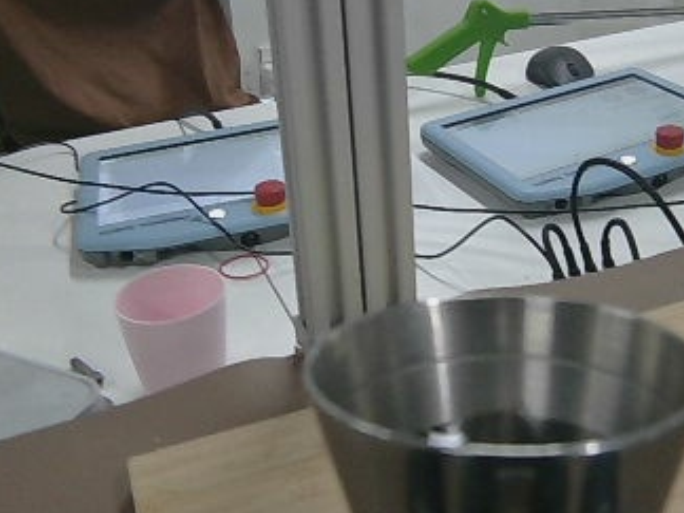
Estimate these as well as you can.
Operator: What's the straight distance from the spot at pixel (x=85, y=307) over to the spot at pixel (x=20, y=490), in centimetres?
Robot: 35.9 cm
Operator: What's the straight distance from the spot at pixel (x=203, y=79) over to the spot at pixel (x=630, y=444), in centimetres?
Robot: 139.6 cm
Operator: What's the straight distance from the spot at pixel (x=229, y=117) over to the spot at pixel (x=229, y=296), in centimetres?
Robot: 36.8 cm
